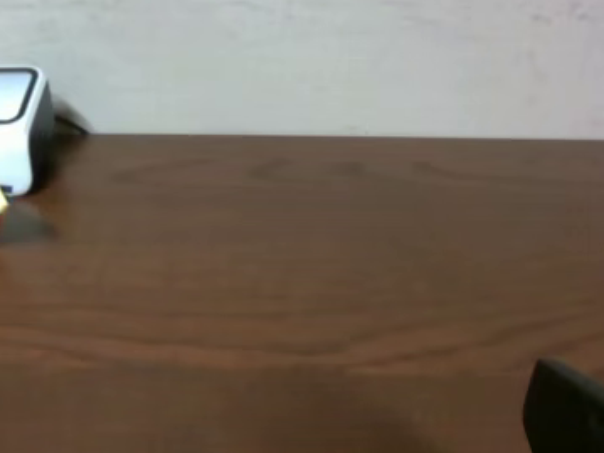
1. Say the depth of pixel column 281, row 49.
0.556 m
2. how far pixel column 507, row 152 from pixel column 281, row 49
0.257 m
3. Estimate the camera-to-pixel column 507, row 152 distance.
0.593 m
